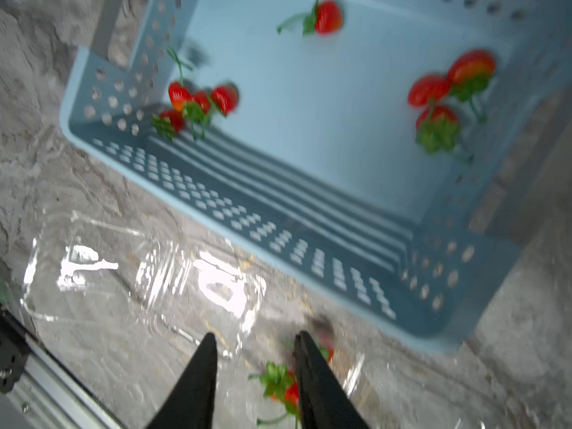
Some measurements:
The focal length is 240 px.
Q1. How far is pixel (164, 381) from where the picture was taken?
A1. approximately 0.248 metres

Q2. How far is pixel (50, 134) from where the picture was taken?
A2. approximately 0.265 metres

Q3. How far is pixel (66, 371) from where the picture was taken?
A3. approximately 0.270 metres

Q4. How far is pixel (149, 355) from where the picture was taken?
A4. approximately 0.250 metres

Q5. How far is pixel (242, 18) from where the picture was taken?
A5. approximately 0.226 metres

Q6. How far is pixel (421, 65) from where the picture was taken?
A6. approximately 0.206 metres

